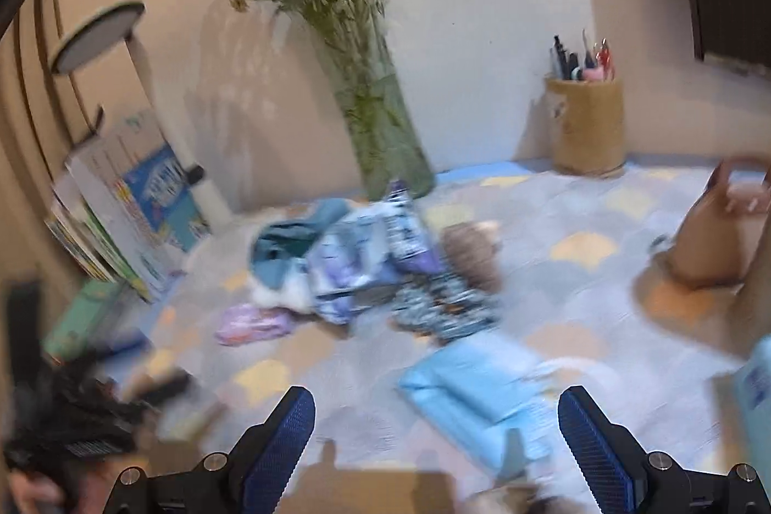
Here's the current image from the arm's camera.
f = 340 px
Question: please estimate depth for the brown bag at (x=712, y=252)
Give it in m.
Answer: About 0.183 metres.

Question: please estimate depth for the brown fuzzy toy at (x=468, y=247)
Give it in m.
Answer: About 0.225 metres.

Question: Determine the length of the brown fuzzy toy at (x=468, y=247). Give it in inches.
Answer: About 1.8 inches.

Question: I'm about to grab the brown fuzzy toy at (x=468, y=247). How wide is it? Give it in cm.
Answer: About 3.1 centimetres.

